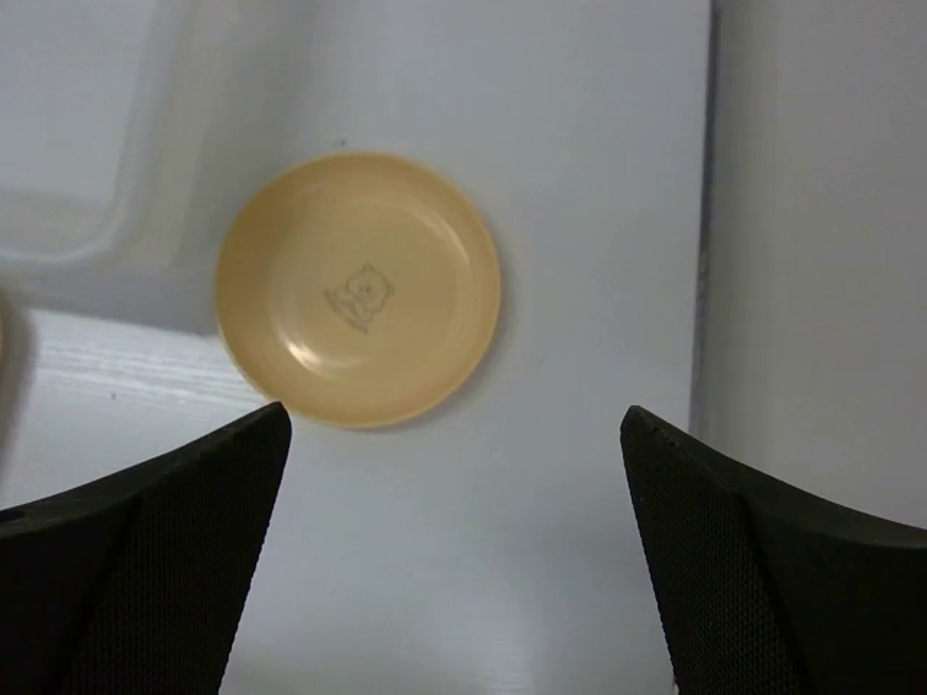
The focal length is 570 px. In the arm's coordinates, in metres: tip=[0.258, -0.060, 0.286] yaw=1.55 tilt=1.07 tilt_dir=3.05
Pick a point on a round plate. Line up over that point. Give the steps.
Round plate: at (358, 283)
Going straight down, the gripper lands at: (423, 440)
Error right in the image ≈ -0.050 m
Error up in the image ≈ 0.115 m
Image right, in the arm's axes = (cos(yaw), sin(yaw)) = (cos(1.55), sin(1.55)) = (0.021, 1.000)
Image up, in the arm's axes = (-sin(yaw), cos(yaw)) = (-1.000, 0.021)
Move = error right · image right + error up · image up = -0.050 · (0.021, 1.000) + 0.115 · (-1.000, 0.021) = (-0.116, -0.048) m
Goal = tip + move = (0.258, -0.060) + (-0.116, -0.048) = (0.142, -0.108) m
Length of the move = √((-0.116)² + (-0.048)²) = 0.126 m
Already lined up (within 0.02 m)? 0.126 ≥ 0.02, so no
